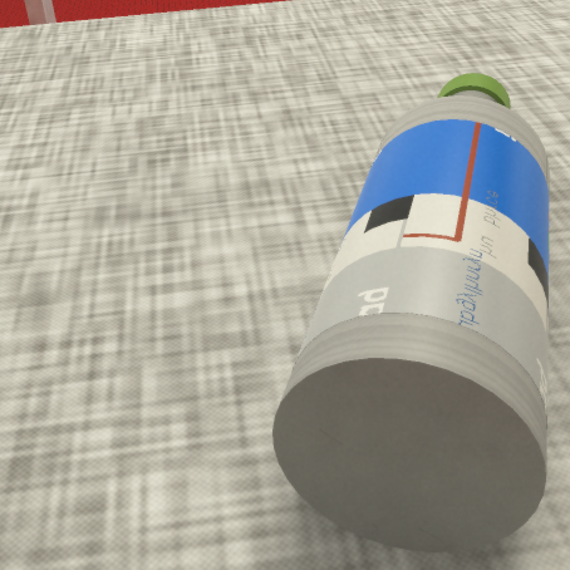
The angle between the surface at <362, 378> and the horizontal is 90°.
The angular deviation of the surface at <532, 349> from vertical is 32°.
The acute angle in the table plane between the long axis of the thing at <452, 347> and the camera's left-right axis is 75°.
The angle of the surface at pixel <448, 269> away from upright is 80°.
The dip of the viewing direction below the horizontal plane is 36°.
